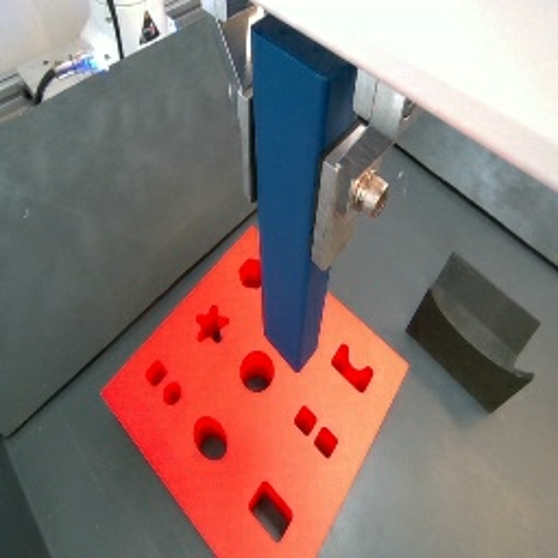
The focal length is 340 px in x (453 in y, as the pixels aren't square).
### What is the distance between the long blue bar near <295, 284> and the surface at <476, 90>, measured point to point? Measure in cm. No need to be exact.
About 11 centimeters.

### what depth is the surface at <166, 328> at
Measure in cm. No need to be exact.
Its depth is about 37 centimeters.

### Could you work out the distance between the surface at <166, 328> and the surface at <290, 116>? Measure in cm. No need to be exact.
The distance is about 29 centimeters.

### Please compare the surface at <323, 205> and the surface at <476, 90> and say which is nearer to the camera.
The surface at <476, 90> is nearer the lens.

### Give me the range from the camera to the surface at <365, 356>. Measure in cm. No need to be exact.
I'd estimate 37 centimeters.

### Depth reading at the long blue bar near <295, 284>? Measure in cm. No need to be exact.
About 17 centimeters from the camera.

